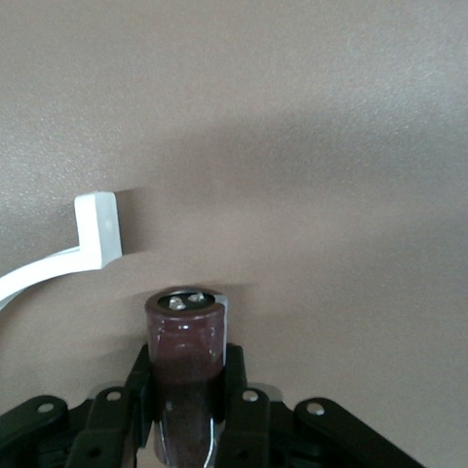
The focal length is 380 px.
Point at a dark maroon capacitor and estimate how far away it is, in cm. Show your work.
Location: (186, 317)
Edge pixels: (153, 377), (220, 377)
Apparent size = 220 - 153 = 67 px
Actual size ≈ 2.3 cm
Depth = focal length · actual size / apparent size = 380 · 2.3 / 67 = 13.0 cm
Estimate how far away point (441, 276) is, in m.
0.156
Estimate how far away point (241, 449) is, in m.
0.087
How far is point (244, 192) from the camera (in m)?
0.147
